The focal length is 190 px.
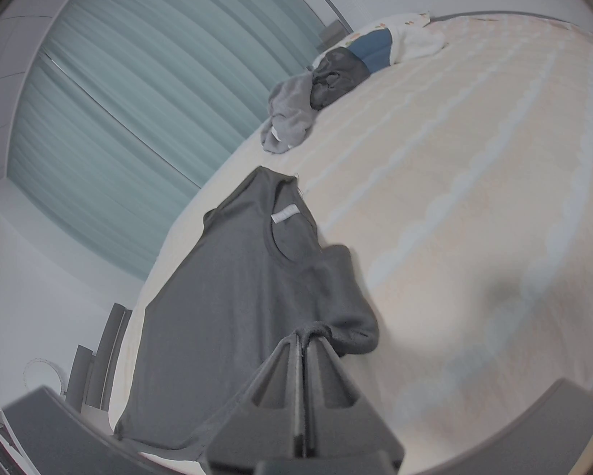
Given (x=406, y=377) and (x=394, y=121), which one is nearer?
(x=406, y=377)

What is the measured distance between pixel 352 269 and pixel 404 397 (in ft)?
0.287

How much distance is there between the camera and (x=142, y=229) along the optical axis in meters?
1.665

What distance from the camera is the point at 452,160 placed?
0.121 metres

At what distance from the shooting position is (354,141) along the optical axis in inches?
9.28

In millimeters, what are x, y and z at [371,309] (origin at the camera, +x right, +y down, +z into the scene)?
(47, 45, 108)

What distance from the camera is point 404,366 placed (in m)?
0.080

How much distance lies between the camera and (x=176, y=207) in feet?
5.385

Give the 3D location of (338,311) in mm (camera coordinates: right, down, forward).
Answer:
(26, 46, 110)

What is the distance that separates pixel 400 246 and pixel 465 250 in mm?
43

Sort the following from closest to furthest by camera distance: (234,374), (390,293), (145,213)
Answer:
(390,293), (234,374), (145,213)

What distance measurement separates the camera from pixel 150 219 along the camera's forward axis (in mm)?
1626

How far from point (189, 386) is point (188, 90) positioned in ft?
5.909

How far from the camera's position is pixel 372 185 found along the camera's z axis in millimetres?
171

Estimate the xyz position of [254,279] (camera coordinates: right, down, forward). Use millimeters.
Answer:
(-47, 46, 203)

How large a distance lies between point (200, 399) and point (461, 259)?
26.6cm

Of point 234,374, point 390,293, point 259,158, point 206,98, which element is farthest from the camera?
point 206,98

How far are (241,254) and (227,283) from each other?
0.043m

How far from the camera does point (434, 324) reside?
81 millimetres

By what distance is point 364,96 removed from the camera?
309 mm

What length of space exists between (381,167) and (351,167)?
42mm

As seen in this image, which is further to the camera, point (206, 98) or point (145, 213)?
point (145, 213)

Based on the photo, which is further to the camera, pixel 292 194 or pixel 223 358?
pixel 292 194
